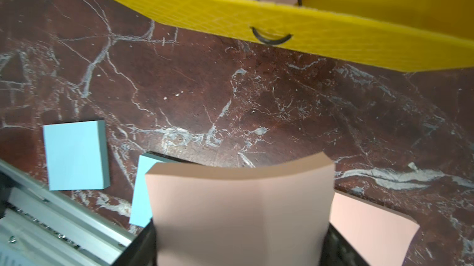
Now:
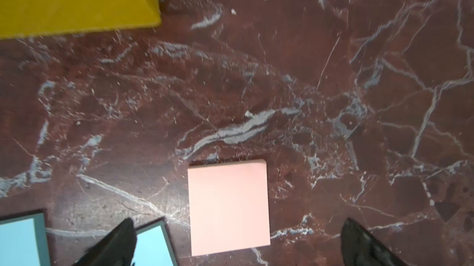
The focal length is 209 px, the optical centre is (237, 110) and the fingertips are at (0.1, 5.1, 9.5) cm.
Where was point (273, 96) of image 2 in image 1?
[449, 159]
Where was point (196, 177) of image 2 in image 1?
[340, 203]
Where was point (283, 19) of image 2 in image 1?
out of view
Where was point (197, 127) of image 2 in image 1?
[353, 156]
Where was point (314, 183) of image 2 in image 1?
out of view
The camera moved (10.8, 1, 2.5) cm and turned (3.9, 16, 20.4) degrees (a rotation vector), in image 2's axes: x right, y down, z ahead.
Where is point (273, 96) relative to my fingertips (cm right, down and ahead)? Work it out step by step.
Same point in image 1: (449, 159)
Lens distortion: small
With the camera's turn undone = (449, 159) rotated by (-3.9, -16, -20.4) degrees = (361, 109)
Shift in x = 361 - 273 = 88 px
Pixels from centre = 361 - 237 = 124 px
Depth = (focal length · move right - pixels from centre · move ahead) / shift = (209 · 10.8 - 124 · 2.5) / 88 = (2257.2 - 310) / 88 = 1947.2 / 88 = 22.1 cm
Right of the camera = (x - centre x) · depth / focal length = (273 - 237) · 22.1 / 209 = 3.8 cm
Down from the camera = (y - centre y) · depth / focal length = (96 - 110) · 22.1 / 209 = -1.5 cm
From the fingertips = (right, down, depth) - fingertips = (3.8, -1.5, 22.1) - (0.1, 5.1, 9.5) = (3.7, -6.6, 12.6) cm
Would closing now pinch that exact spot? no
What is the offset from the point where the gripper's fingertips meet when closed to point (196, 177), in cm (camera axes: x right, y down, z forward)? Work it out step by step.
Same point in image 1: (340, 203)
Lens distortion: small
With the camera's turn undone = (340, 203) rotated by (-3.9, -16, -20.4) degrees = (303, 180)
Shift in x = 303 - 196 = 107 px
Pixels from centre = 303 - 237 = 66 px
Depth = (focal length · move right - pixels from centre · move ahead) / shift = (209 · 10.8 - 66 · 2.5) / 107 = (2257.2 - 165) / 107 = 2092.2 / 107 = 19.6 cm
Right of the camera ≈ -3.8 cm
Down from the camera ≈ 5.8 cm
From the fingertips = (right, down, depth) - fingertips = (-3.8, 5.8, 19.6) - (0.1, 5.1, 9.5) = (-3.9, 0.7, 10.1) cm
Would closing now pinch that exact spot? no
